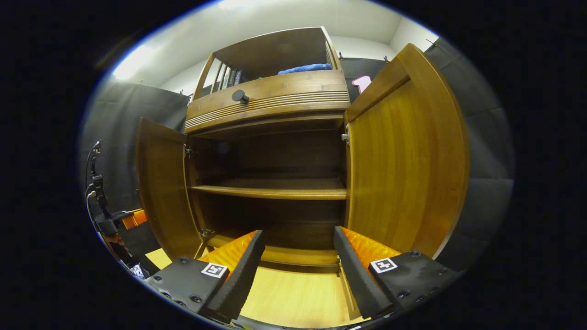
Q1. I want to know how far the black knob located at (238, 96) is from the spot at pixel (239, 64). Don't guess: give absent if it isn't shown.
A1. 56.5 cm

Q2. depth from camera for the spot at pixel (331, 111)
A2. 34.6 cm

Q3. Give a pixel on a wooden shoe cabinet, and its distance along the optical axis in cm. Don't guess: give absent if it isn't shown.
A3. (268, 99), 37.4 cm

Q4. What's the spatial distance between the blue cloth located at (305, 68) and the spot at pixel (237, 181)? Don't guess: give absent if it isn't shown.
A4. 57.1 cm

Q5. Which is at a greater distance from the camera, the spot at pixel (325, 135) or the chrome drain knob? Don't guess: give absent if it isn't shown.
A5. absent

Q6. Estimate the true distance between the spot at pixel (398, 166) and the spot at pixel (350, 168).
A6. 19.9 cm

